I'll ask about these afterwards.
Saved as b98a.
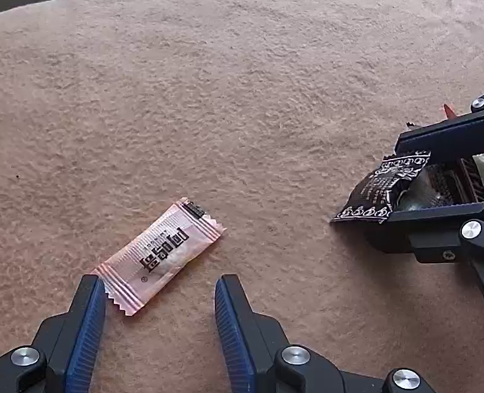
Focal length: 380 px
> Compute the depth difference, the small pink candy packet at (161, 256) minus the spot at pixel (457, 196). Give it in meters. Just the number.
-0.023
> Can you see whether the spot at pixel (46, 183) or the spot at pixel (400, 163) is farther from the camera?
spot at pixel (400, 163)
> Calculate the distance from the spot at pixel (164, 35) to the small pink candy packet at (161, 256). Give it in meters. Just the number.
0.133
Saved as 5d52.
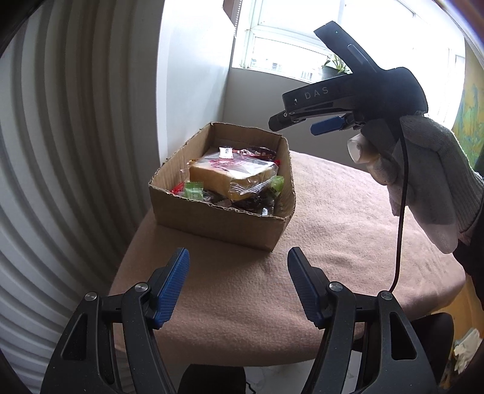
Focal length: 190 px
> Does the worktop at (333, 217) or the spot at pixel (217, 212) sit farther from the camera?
worktop at (333, 217)
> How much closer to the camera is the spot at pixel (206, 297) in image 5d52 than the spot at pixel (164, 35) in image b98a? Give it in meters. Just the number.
0.030
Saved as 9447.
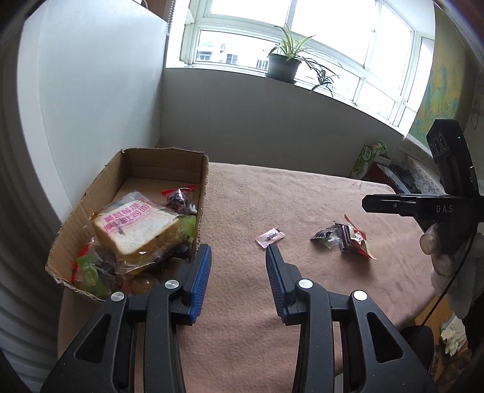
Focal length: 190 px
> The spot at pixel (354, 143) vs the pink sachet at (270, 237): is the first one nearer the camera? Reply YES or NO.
NO
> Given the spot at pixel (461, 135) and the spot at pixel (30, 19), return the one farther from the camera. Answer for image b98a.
spot at pixel (30, 19)
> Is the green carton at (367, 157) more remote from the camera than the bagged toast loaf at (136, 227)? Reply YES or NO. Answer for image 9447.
YES
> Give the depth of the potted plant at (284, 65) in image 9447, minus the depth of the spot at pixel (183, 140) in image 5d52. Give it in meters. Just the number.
0.245
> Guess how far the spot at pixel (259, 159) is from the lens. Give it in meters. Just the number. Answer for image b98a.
0.163
